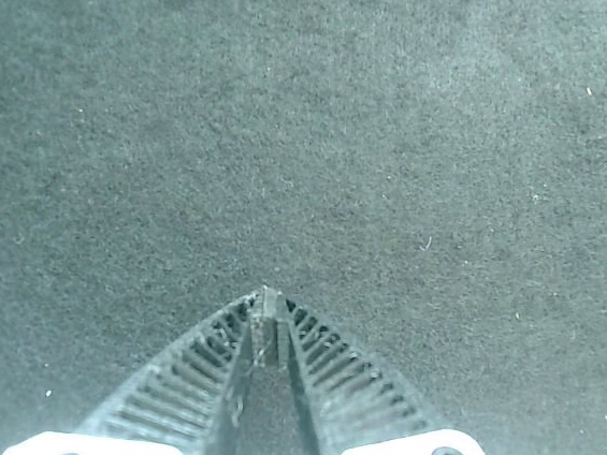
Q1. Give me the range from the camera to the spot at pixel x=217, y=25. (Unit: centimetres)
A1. Around 14.8 cm

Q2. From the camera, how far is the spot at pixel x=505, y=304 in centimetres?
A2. Around 14.0 cm

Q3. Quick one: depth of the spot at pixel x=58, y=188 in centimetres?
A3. Around 13.9 cm

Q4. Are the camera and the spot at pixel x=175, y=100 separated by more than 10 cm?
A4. Yes

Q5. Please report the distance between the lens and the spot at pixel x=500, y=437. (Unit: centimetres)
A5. Around 13.5 cm

